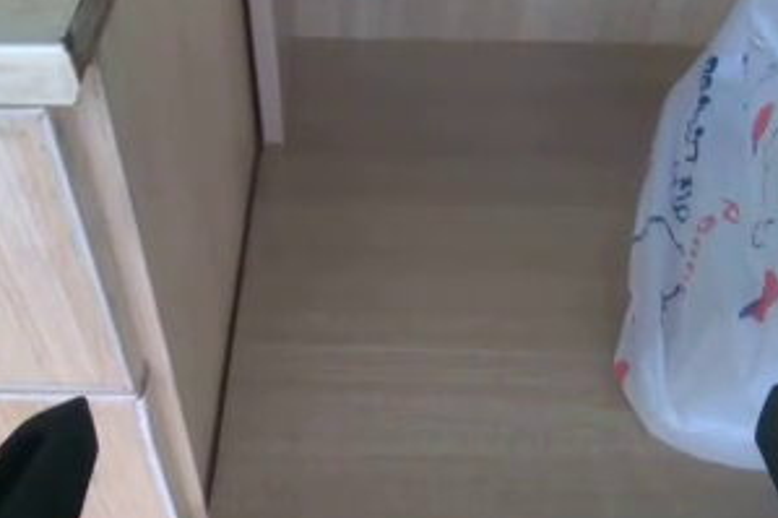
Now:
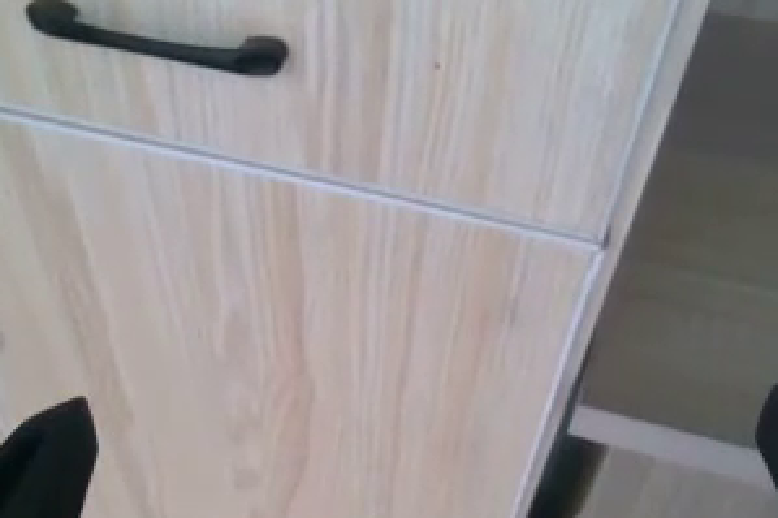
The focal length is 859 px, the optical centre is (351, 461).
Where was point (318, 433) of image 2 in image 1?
out of view
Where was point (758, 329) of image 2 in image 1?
[393, 392]
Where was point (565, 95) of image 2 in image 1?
[0, 261]
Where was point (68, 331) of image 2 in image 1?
out of view
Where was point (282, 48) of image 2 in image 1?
out of view
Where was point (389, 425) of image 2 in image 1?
out of view
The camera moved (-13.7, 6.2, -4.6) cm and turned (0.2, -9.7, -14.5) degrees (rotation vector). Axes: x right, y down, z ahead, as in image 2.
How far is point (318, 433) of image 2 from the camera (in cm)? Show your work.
Match in image 1: out of view, so can't triangulate
Depth ~ 60.6 cm
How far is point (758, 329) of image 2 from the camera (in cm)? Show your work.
Match in image 1: (393, 392)
Lens distortion: small
Without the rotation = (393, 392) rotated by (-0.2, 9.7, 14.5) degrees = (556, 425)
Shift in x = 556 - 758 = -202 px
Pixels from centre = 556 - 351 = 205 px
Depth = (focal length * move right - pixels from centre * move ahead) / shift = (859 * (-13.7) - 205 * (-4.6)) / (-202) = (-11768.3 - (-943)) / (-202) = -10825.3 / (-202) = 53.6 cm
